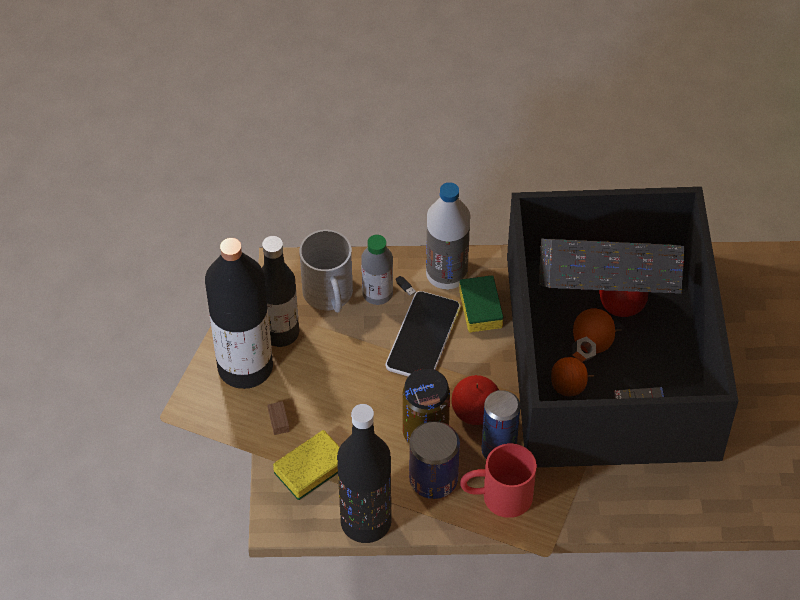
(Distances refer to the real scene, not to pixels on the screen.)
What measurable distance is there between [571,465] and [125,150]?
5.464 feet

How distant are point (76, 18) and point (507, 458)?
203.2 centimetres

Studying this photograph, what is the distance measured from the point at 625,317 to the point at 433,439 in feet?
1.448

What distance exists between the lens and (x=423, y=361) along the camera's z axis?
9.840 ft

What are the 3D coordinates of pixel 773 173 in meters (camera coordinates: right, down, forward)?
(0.814, -0.276, 4.155)

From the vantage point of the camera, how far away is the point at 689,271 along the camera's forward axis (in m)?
3.070

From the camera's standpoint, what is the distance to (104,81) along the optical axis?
431.3 cm

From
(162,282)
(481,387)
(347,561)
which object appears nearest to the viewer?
(481,387)

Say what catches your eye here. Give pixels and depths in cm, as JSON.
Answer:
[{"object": "block", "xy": [278, 418], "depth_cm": 292.6}, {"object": "phone", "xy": [423, 333], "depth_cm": 303.0}]

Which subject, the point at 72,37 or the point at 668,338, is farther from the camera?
the point at 72,37

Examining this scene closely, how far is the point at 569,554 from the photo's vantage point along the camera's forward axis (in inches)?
142.29

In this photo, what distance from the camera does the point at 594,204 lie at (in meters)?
3.004

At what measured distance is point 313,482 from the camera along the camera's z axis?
2854 mm

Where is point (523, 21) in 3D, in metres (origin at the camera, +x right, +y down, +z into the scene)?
(0.286, -0.646, 4.420)

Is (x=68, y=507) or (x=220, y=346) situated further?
(x=68, y=507)

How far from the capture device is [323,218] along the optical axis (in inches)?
160.78

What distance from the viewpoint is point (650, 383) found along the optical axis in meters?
2.981

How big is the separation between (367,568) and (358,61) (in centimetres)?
129.2
